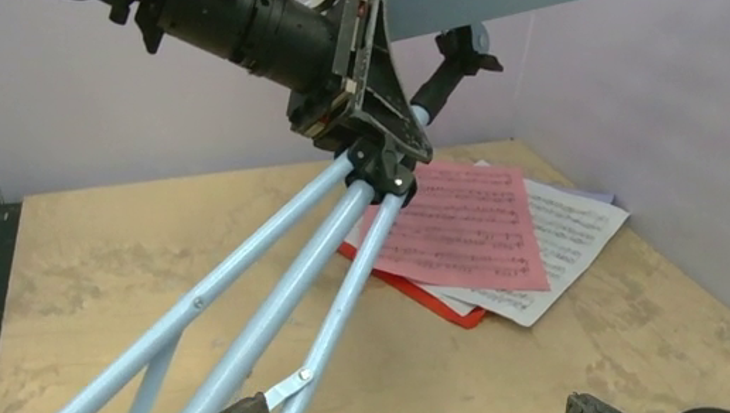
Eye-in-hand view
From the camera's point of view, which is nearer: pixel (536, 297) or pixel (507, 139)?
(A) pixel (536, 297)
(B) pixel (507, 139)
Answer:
(A)
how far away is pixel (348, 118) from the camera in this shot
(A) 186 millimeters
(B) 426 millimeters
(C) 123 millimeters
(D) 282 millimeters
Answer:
(B)
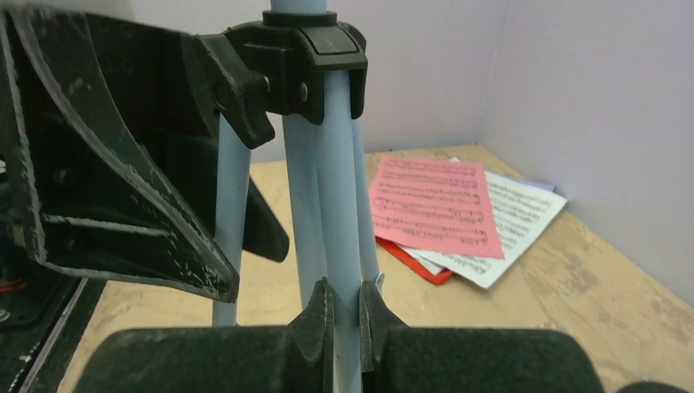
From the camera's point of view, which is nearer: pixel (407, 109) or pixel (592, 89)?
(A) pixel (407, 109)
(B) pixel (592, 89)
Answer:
(B)
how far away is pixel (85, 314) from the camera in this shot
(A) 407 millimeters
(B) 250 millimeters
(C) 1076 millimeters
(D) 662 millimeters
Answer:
(A)
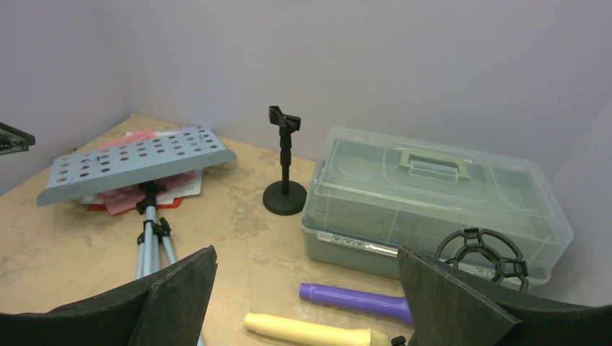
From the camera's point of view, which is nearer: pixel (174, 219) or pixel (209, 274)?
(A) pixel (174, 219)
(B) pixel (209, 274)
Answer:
(B)
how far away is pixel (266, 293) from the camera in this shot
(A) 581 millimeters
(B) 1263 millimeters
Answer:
(A)
